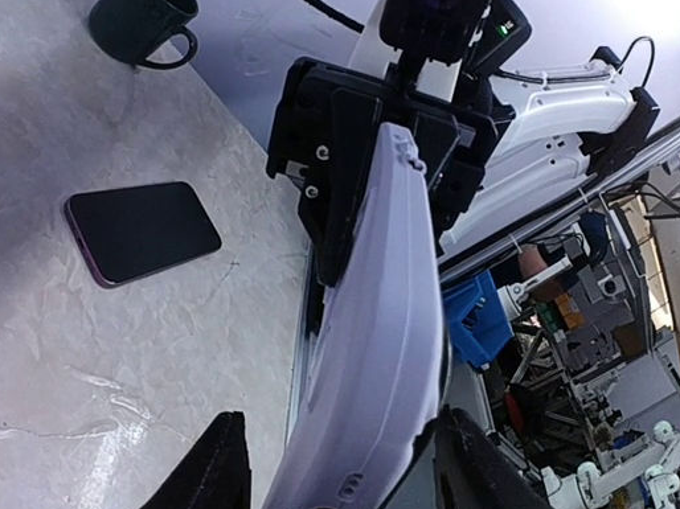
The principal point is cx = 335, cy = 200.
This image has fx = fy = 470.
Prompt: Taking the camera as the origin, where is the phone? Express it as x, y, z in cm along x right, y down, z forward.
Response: (-14.7, 2.4, 33.0)

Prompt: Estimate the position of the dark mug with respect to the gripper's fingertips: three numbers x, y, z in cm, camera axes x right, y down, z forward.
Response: (-17.9, -23.3, 29.8)

